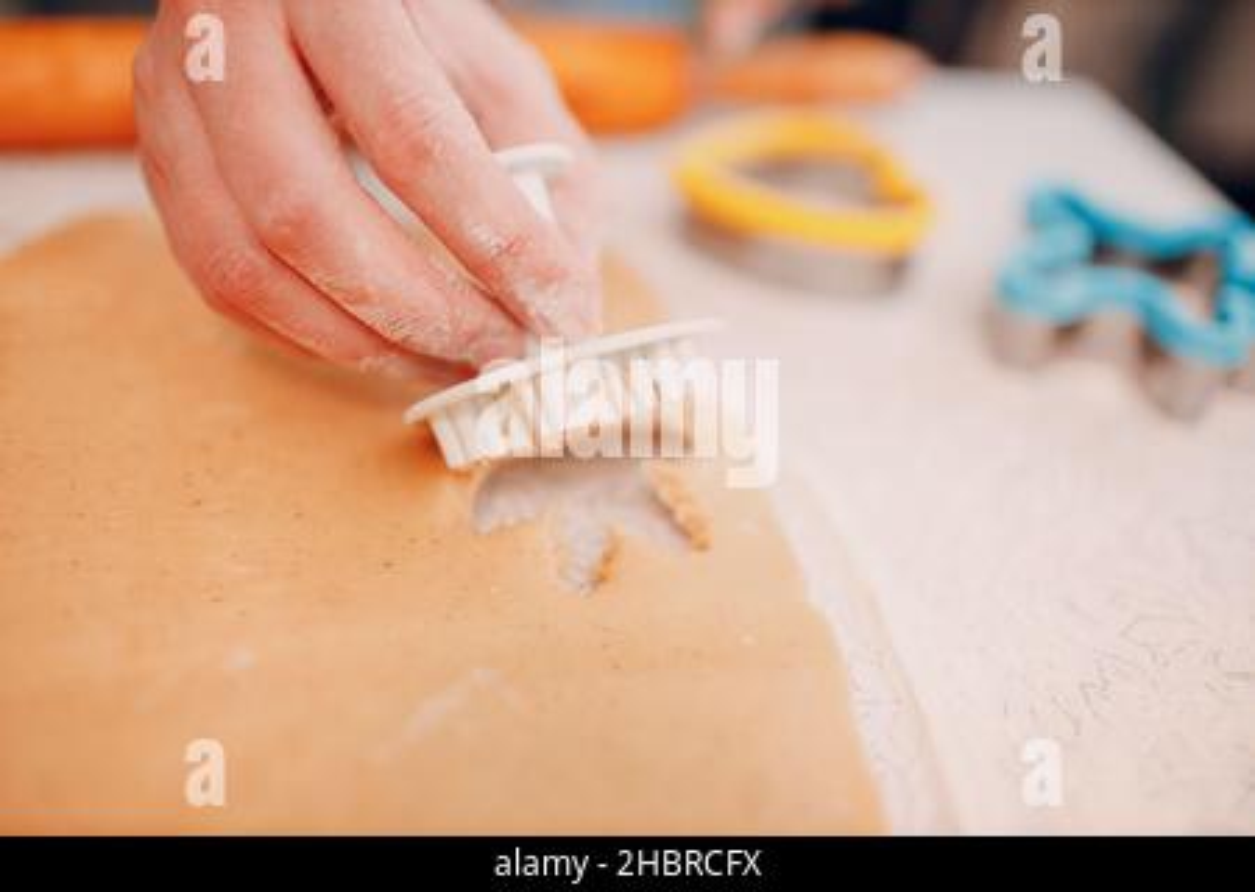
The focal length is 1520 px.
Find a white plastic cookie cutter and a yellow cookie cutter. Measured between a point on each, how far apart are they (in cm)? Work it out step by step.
White plastic cookie cutter: at (525, 383), depth ≈ 30.1 cm
Yellow cookie cutter: at (790, 213), depth ≈ 41.1 cm
Offset in the image plane ≈ 8.2 cm
Depth offset = 41.1 − 30.1 = 11.0 cm
Total distance = √(offset in the image plane² + depth offset²) = √(8.2² + 11.0²) = 13.7 cm
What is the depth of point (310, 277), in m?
0.301
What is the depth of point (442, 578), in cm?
30.3
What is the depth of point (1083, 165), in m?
0.518
